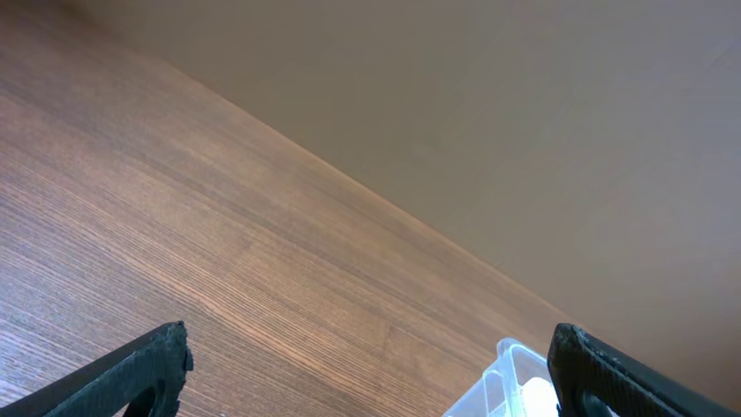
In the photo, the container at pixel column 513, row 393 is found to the right of the gripper.
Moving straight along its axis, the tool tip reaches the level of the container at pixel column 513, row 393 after 10 cm.
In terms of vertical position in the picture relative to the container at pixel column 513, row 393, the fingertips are further up.
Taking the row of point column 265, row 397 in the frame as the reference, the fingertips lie above it.
